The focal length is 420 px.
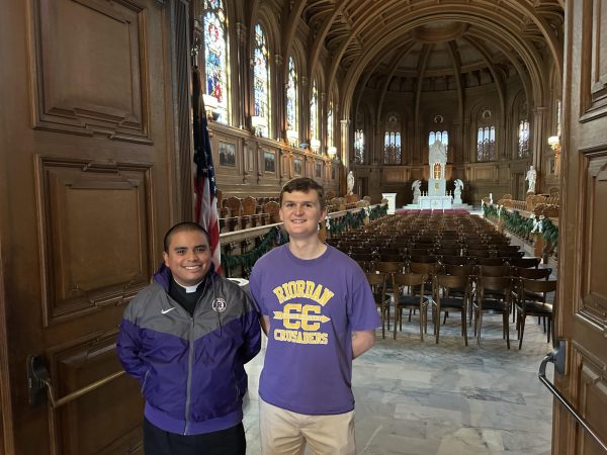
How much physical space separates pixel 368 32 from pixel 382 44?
1.16 m

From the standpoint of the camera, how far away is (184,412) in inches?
61.8

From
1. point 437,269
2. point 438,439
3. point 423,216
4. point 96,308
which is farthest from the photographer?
point 423,216

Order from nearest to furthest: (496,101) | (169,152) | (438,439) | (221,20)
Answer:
(169,152) < (438,439) < (221,20) < (496,101)

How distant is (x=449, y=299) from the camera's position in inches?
210

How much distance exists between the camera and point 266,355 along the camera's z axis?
5.98 feet

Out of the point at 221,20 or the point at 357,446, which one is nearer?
the point at 357,446

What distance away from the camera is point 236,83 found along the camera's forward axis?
13016mm

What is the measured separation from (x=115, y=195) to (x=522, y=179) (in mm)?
29248

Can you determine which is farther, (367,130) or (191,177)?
(367,130)

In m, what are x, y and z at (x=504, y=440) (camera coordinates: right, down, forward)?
(1.36, 1.45, 2.86)

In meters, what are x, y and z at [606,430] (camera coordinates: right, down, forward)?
(1.12, 0.75, 1.55)

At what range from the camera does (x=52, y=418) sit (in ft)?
5.89

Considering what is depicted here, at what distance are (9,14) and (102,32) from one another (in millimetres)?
461

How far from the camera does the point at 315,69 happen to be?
2073cm

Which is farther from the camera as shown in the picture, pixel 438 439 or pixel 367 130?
pixel 367 130

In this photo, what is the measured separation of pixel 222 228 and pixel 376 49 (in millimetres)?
19885

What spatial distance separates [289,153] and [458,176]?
18219mm

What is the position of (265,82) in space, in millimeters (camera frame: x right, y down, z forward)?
(-1404, -5374, 15594)

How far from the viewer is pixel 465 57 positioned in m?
28.8

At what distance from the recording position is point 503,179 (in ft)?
94.0

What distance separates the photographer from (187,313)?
5.24ft

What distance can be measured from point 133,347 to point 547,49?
25648 millimetres
